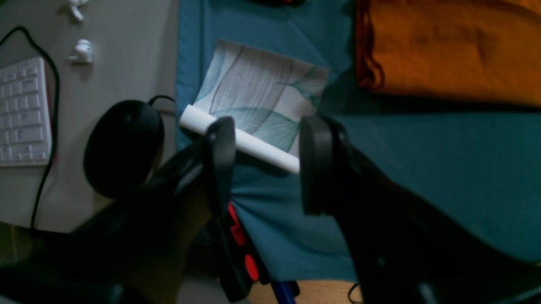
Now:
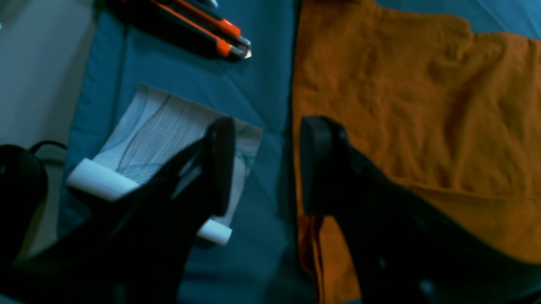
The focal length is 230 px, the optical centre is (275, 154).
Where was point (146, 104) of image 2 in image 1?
[224, 57]
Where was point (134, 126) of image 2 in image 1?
[218, 77]
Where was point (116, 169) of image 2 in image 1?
[209, 114]
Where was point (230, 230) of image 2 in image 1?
[298, 161]
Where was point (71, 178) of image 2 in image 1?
[181, 120]
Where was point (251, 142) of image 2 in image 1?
[317, 83]
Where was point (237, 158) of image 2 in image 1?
[305, 99]
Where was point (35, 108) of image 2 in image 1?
[146, 71]
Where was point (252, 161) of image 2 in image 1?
[319, 101]
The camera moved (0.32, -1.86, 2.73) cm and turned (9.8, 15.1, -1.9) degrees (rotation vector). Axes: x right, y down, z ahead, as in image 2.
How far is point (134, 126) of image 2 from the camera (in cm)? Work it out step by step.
Same point in image 1: (218, 77)
Lens distortion: small
With the camera's turn undone = (218, 77) rotated by (-9.8, -15.1, 1.9) degrees = (154, 110)
Parallax in x = 154 - 134 = 20 px
Pixels from centre = 154 - 275 = -121 px
Depth = (focal length · move right - pixels from centre · move ahead) / parallax = (230 · 0.32 - (-121) · 2.73) / 20 = (73.6 - (-330.33)) / 20 = 403.93 / 20 = 20.2 cm
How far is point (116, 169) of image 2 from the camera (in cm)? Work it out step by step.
Same point in image 1: (209, 114)
Lens distortion: small
With the camera's turn undone = (209, 114) rotated by (-9.8, -15.1, 1.9) degrees = (139, 148)
Parallax in x = 139 - 116 = 23 px
Pixels from centre = 139 - 275 = -136 px
Depth = (focal length · move right - pixels from centre · move ahead) / parallax = (230 · 0.32 - (-136) · 2.73) / 23 = (73.6 - (-371.28)) / 23 = 444.88 / 23 = 19.3 cm
